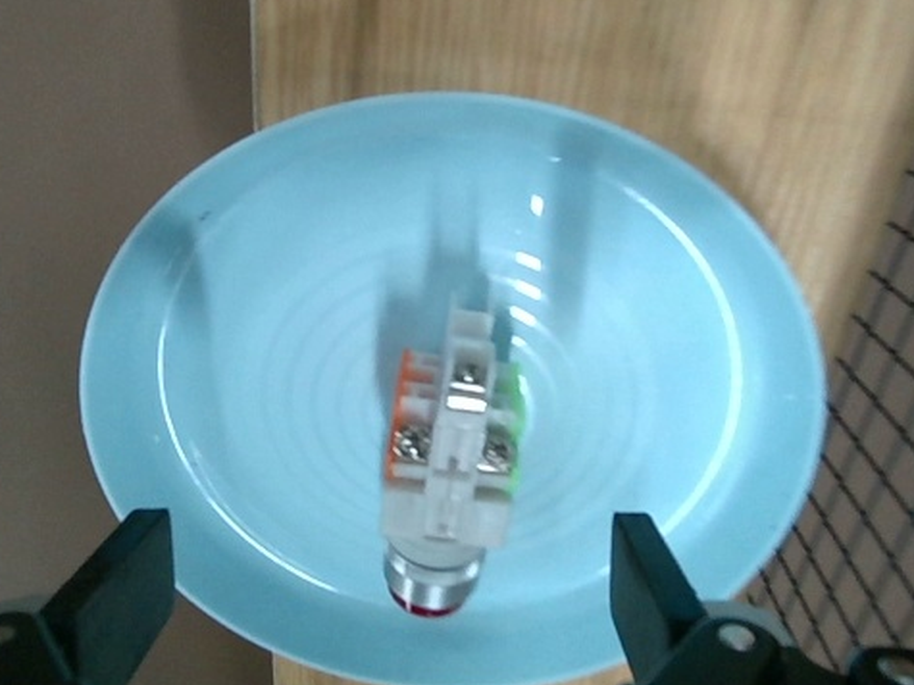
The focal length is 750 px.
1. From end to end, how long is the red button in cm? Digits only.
8.4
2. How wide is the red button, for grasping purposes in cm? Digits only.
3.3
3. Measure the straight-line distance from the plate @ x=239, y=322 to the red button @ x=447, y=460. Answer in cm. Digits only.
6.4
